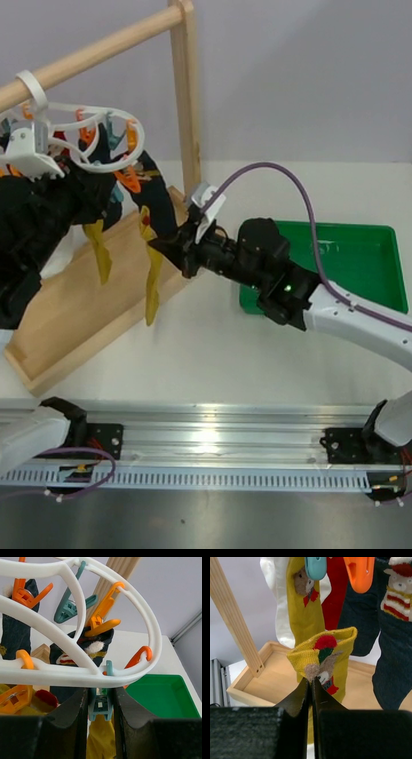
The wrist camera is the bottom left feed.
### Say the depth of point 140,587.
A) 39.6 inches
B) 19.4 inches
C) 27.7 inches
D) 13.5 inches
C) 27.7 inches

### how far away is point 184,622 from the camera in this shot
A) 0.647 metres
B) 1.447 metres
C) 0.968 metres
C) 0.968 metres

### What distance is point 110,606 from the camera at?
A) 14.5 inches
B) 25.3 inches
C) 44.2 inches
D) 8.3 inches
D) 8.3 inches

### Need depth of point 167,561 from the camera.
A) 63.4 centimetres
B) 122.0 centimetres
A) 63.4 centimetres

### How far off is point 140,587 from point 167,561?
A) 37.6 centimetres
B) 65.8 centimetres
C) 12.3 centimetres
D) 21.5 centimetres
C) 12.3 centimetres

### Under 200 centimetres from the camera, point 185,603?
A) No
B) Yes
B) Yes

